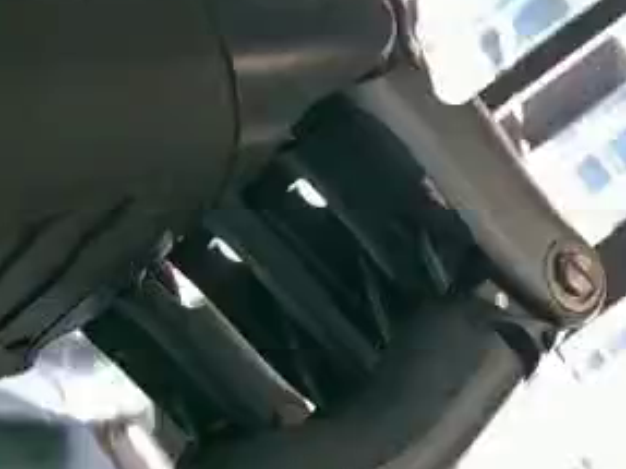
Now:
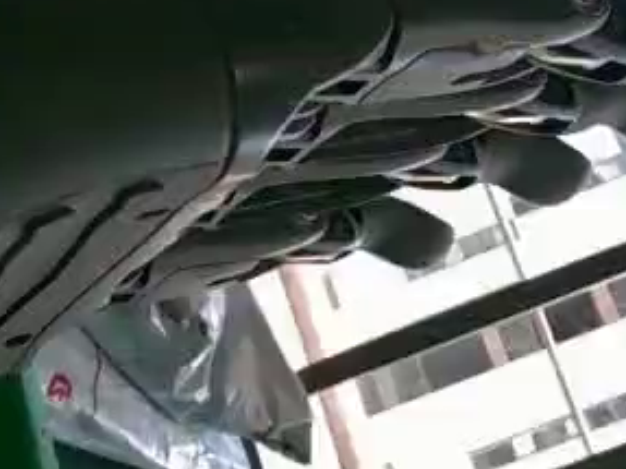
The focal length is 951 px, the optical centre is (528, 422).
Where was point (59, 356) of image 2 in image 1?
out of view
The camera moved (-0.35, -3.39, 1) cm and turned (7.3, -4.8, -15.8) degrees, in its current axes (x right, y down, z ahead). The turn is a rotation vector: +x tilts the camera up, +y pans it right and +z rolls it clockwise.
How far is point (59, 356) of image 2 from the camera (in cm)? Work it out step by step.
Match in image 1: out of view, so can't triangulate
Depth: about 55.3 cm
